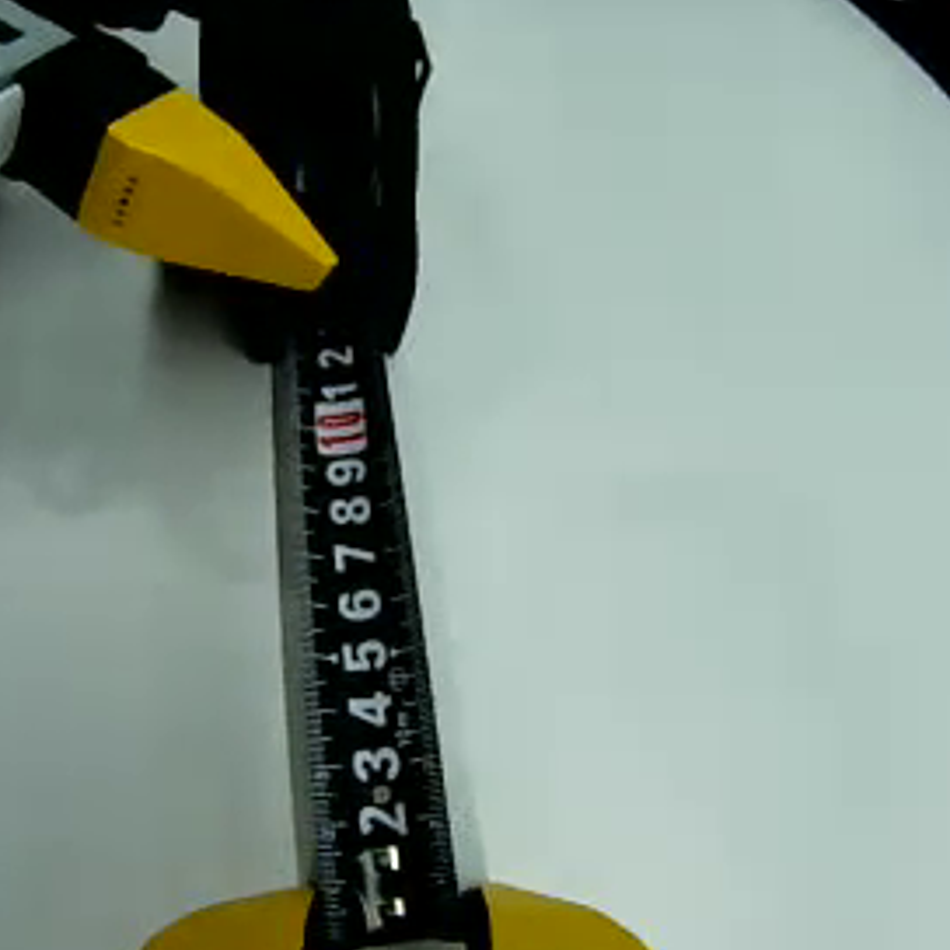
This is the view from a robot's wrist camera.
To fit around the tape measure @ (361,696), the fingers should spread 23 millimeters.
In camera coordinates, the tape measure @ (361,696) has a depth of 119 millimeters.
